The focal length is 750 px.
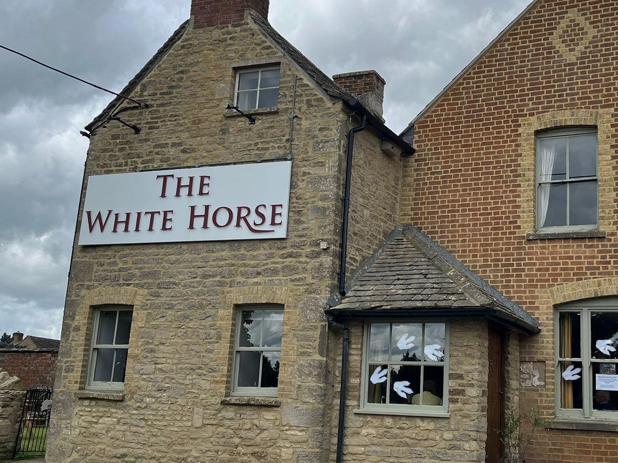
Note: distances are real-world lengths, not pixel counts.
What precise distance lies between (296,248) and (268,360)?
5.68ft

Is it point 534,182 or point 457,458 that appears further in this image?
point 534,182

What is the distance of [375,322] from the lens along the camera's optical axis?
1090 cm

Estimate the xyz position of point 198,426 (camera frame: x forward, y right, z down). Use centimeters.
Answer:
(1132, -162, 290)

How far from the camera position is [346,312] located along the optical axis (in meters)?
10.6

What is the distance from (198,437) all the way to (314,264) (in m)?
3.08

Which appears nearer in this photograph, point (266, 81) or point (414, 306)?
point (414, 306)

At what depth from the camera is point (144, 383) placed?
11.9 metres

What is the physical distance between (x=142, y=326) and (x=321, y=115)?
14.4 feet

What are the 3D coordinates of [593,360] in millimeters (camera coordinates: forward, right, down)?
(10760, 4221, 1916)

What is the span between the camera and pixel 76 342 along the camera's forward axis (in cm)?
1278

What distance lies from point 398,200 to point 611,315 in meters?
4.08

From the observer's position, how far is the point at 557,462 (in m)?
10.6

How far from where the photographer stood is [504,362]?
440 inches

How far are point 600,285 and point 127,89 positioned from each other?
881cm

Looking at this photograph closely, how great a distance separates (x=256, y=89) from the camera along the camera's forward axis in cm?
1262

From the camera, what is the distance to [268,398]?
432 inches

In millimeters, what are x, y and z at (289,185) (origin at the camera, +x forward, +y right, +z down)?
(11651, -292, -709)

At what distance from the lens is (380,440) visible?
408 inches

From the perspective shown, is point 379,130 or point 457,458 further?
point 379,130

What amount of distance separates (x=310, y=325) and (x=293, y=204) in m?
1.91
